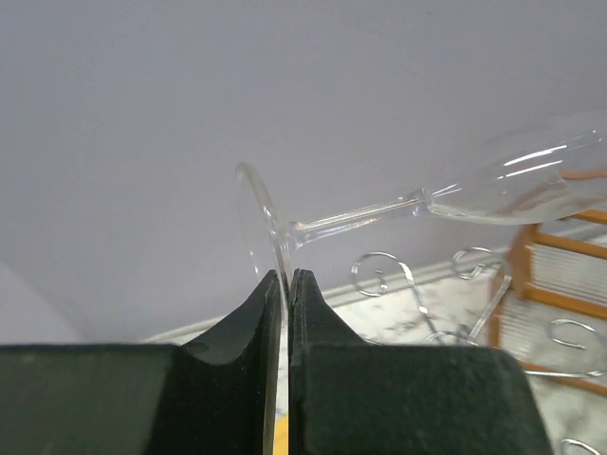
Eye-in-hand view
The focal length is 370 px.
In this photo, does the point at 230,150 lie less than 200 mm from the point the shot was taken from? no
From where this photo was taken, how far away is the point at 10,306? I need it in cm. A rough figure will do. 48
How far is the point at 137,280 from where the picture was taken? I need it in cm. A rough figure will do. 59
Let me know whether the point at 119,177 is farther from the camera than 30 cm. yes
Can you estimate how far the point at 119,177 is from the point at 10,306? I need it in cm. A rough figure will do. 23
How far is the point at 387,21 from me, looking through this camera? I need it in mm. 413
